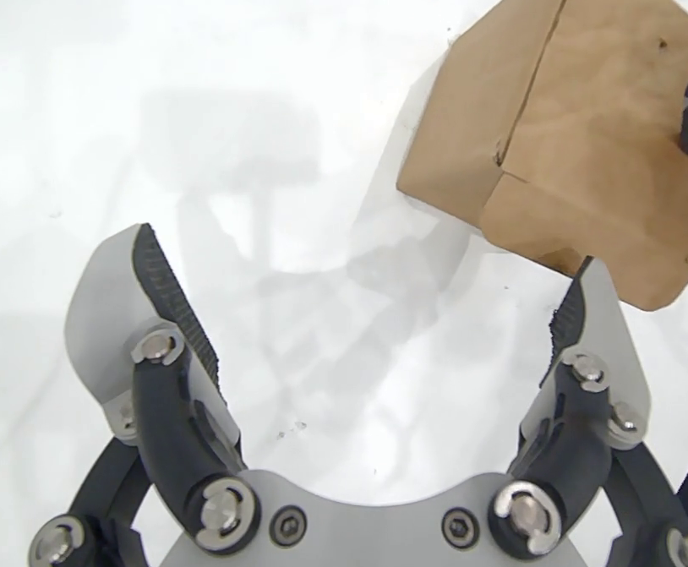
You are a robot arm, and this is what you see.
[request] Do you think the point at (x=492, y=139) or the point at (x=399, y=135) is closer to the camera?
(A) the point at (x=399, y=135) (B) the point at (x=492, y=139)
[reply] B
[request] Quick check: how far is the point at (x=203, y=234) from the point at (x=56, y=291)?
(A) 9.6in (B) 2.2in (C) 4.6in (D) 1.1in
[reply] B
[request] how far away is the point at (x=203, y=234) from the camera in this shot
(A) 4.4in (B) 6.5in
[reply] B
